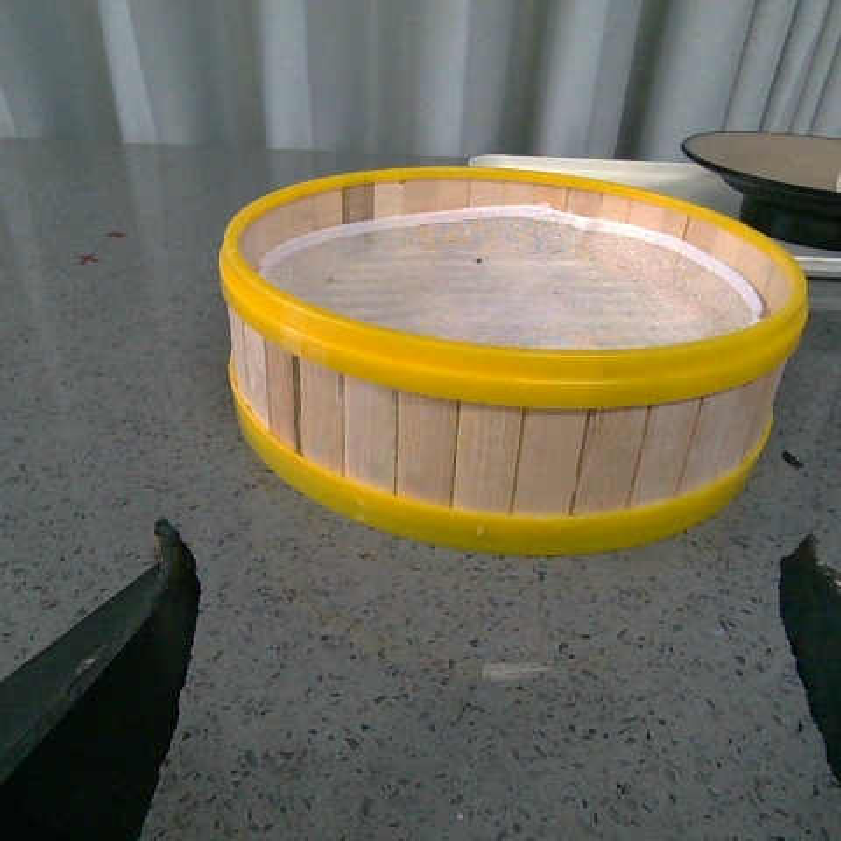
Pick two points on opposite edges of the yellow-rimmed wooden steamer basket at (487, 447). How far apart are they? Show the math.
Real span ≈ 17.7 cm
Edge pixels: (231, 338), (776, 384)
Span in pixels = √((776 − 231)² + (384 − 338)²) = 547 px
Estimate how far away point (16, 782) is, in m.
0.061
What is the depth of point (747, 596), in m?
0.202
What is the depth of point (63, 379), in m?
0.289
